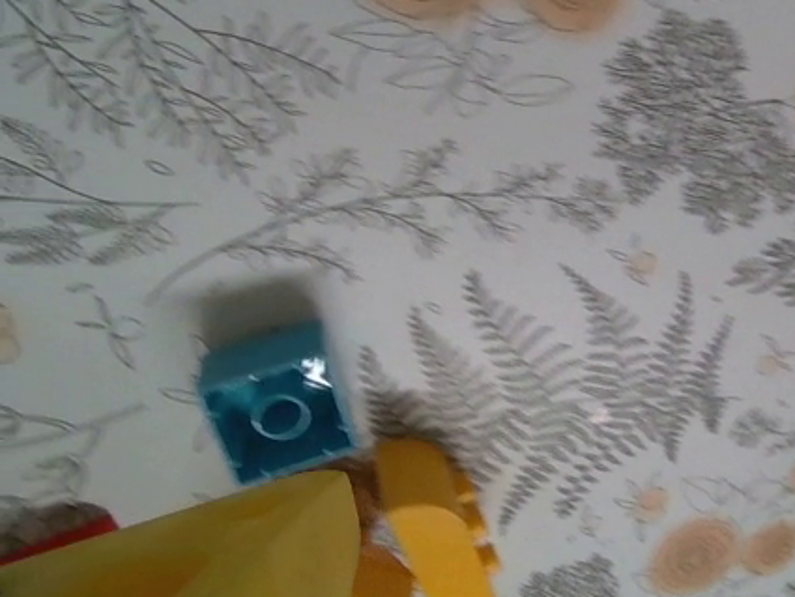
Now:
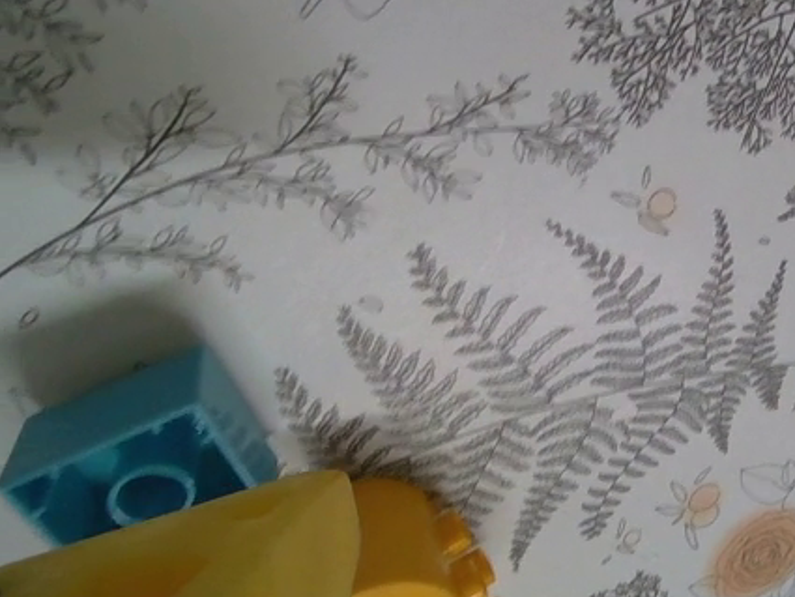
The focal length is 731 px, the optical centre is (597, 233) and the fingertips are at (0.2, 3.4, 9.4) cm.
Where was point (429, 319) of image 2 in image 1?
[471, 324]
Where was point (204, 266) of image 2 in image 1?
[332, 266]
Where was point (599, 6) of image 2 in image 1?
[615, 123]
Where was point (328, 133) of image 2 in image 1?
[428, 187]
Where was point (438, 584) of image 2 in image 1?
[456, 514]
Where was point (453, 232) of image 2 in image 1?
[498, 264]
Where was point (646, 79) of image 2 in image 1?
[642, 174]
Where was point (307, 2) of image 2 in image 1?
[431, 103]
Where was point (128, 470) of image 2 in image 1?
[266, 396]
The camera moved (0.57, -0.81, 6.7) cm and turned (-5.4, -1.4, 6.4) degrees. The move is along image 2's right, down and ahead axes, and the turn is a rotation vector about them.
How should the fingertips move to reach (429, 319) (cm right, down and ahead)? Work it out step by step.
In image 1: (471, 324)
Lens distortion: small
Without the rotation = (471, 324) rotated by (5.4, 1.4, -6.4) degrees = (497, 267)
Parallax in x = 497 - 429 = 68 px
Pixels from centre = 497 - 597 = -100 px
Depth = (focal length * move right - pixels from centre * move ahead) / parallax = (731 * 0.57 - (-100) * 6.7) / 68 = (416.67 - (-670)) / 68 = 1086.67 / 68 = 16.0 cm
Right of the camera = (x - centre x) * depth / focal length = (429 - 597) * 16.0 / 731 = -3.7 cm
Down from the camera = (y - centre y) * depth / focal length = (319 - 233) * 16.0 / 731 = 1.9 cm
From the fingertips = (right, down, depth) - fingertips = (-3.7, 1.9, 16.0) - (0.2, 3.4, 9.4) = (-3.9, -1.5, 6.6) cm
Between the fingers? no
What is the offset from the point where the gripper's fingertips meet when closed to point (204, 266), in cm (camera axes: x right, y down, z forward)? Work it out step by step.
In image 1: (332, 266)
Lens distortion: small
Without the rotation = (332, 266) rotated by (5.4, 1.4, -6.4) degrees = (354, 225)
Parallax in x = 354 - 204 = 150 px
Pixels from centre = 354 - 597 = -243 px
Depth = (focal length * move right - pixels from centre * move ahead) / parallax = (731 * 0.57 - (-243) * 6.7) / 150 = (416.67 - (-1628.1)) / 150 = 2044.77 / 150 = 13.6 cm
Right of the camera = (x - centre x) * depth / focal length = (204 - 597) * 13.6 / 731 = -7.3 cm
Down from the camera = (y - centre y) * depth / focal length = (266 - 233) * 13.6 / 731 = 0.6 cm
From the fingertips = (right, down, depth) - fingertips = (-7.3, 0.6, 13.6) - (0.2, 3.4, 9.4) = (-7.5, -2.8, 4.2) cm
Between the fingers? no
